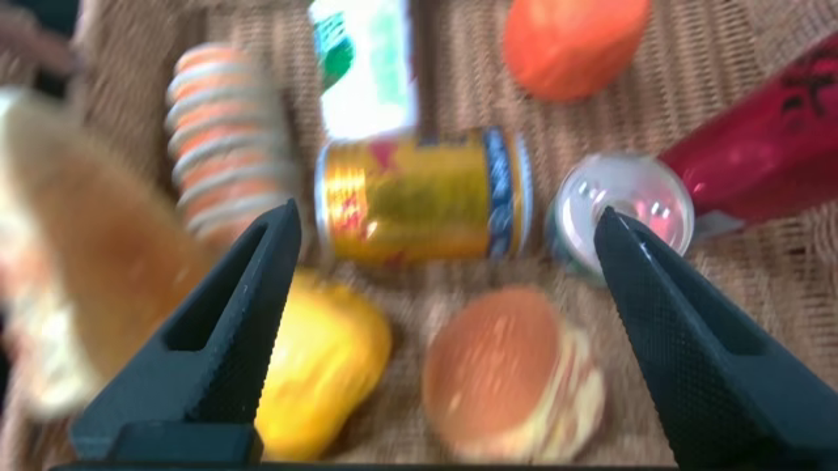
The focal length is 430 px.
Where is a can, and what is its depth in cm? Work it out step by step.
Pixel: (423, 198)
Opposite edges: (316, 205), (532, 190)
Size in the image = √((532 - 316)² + (205 - 190)²) = 217 px
Real size ≈ 9.5 cm
Depth = focal length × real size / size in the image = 430 × 9.5 / 217 = 18.8 cm
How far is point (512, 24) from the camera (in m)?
0.227
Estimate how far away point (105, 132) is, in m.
0.213
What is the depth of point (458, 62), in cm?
27.6
